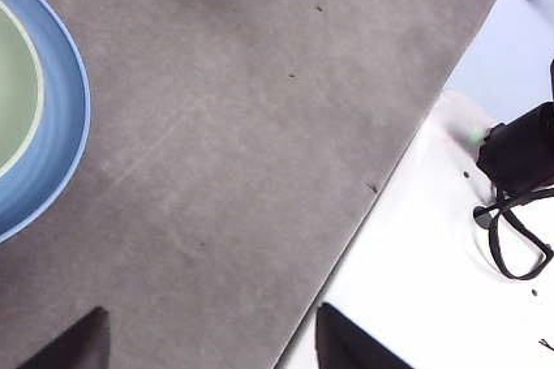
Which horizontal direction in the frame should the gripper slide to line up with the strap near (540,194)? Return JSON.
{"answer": "right"}
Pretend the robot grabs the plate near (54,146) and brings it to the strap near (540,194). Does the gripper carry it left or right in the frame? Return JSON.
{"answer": "right"}
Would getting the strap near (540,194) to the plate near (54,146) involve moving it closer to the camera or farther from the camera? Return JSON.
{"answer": "closer"}
